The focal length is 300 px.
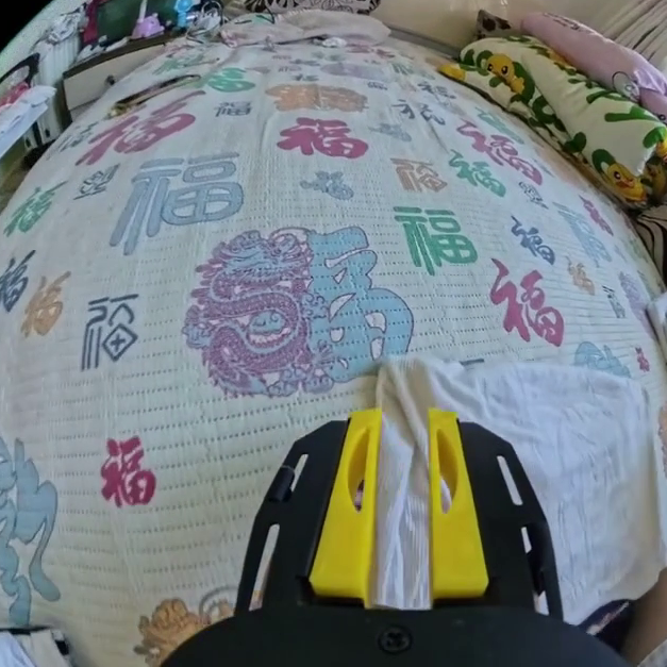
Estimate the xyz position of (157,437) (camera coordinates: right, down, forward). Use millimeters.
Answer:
(-143, 72, 209)

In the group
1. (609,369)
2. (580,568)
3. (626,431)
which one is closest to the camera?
(580,568)

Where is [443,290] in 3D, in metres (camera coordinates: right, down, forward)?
(0.119, -0.051, 0.318)

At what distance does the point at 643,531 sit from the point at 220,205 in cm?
70.0

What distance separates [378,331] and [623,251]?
2.719 feet

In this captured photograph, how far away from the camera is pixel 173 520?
18.2cm

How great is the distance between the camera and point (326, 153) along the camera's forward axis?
0.41 metres

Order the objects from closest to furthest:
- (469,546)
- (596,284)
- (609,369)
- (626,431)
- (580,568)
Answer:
(469,546) < (580,568) < (626,431) < (609,369) < (596,284)

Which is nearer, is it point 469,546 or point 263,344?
point 469,546

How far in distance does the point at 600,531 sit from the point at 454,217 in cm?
45.4

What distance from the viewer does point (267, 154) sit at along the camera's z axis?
39.5cm

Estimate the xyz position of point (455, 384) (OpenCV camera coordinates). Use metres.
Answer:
(0.104, 0.041, 0.237)

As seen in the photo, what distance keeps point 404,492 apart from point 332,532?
0.17m

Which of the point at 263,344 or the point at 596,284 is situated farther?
the point at 596,284

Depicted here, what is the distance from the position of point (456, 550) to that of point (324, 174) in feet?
1.40

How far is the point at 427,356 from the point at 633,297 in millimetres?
603

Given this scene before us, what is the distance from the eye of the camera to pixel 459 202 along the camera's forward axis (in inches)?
15.99

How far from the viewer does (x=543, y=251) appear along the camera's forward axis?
0.40m

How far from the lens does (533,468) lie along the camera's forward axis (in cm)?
21.5

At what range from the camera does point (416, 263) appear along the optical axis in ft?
1.08

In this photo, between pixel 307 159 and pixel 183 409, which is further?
pixel 307 159

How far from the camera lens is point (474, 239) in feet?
1.21

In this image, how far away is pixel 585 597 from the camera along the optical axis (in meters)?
0.15
